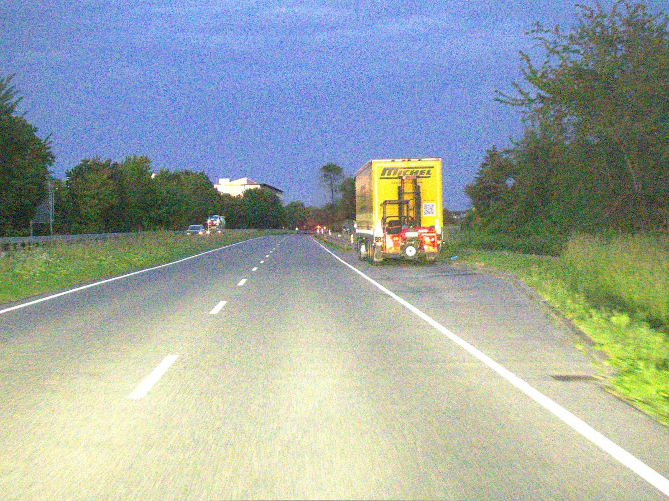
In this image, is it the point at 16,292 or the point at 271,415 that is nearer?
the point at 271,415

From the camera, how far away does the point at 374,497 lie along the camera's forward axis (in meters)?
8.09

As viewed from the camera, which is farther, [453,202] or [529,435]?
[453,202]

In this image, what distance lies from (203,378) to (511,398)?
3303mm

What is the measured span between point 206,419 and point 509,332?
944cm

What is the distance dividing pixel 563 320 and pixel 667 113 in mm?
34155

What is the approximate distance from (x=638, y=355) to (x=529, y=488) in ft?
23.8

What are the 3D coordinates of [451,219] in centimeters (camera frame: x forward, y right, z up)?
(5298, 431, 114)

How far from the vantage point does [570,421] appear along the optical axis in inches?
442

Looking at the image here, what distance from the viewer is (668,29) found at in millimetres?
56150

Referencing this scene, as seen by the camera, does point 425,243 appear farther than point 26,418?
Yes

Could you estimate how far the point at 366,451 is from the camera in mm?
9739

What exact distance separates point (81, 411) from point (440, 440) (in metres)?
3.19

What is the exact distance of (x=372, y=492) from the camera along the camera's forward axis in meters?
8.31

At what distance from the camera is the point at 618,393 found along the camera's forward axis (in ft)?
43.3

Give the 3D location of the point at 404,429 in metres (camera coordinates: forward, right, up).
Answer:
(10.80, 0.52, -1.34)

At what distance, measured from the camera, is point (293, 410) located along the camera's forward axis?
11.9 m

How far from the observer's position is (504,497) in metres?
8.08

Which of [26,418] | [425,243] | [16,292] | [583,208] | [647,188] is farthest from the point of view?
[583,208]

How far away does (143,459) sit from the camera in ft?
30.7

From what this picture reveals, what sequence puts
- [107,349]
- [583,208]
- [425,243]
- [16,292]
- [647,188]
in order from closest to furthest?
[107,349]
[16,292]
[425,243]
[647,188]
[583,208]

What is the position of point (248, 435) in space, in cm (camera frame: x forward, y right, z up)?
(1047, -63, -134)

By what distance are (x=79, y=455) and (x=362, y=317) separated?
47.1ft
